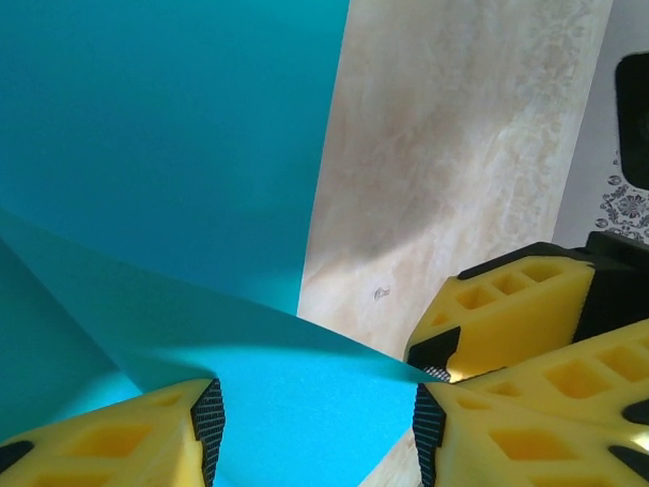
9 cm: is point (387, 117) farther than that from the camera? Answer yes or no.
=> yes
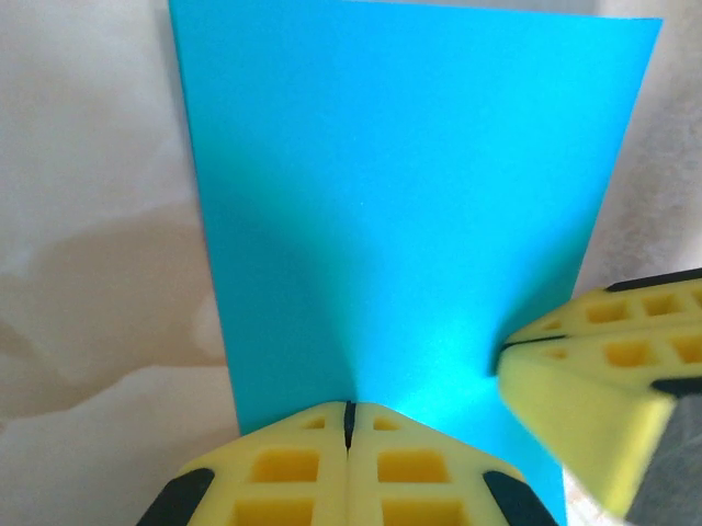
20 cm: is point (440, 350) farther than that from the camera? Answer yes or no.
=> no
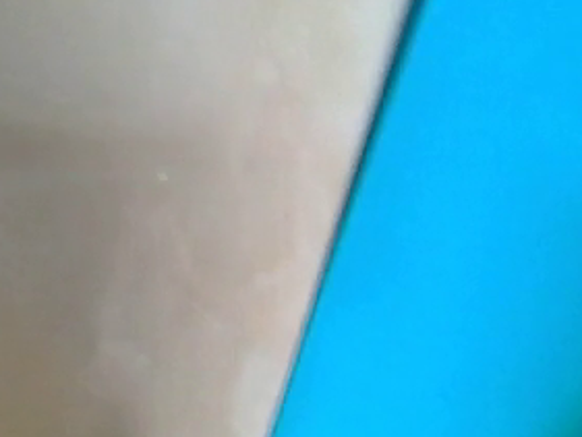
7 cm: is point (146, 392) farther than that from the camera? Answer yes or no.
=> yes
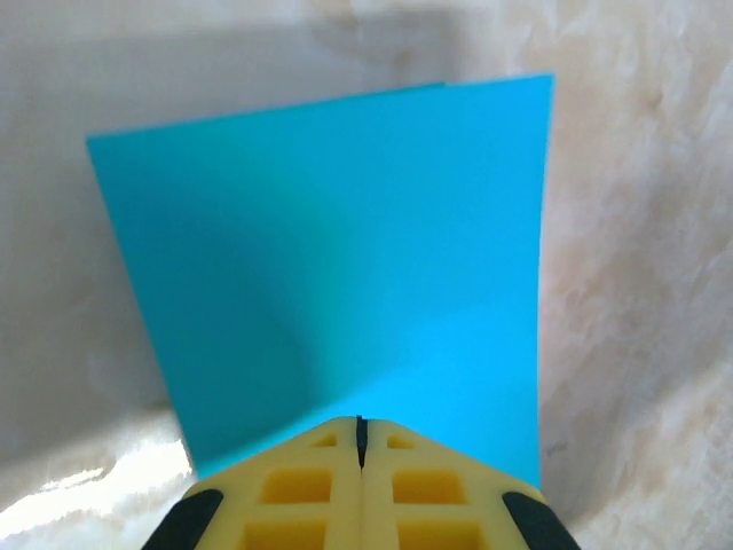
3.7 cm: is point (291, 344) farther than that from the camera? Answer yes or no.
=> yes
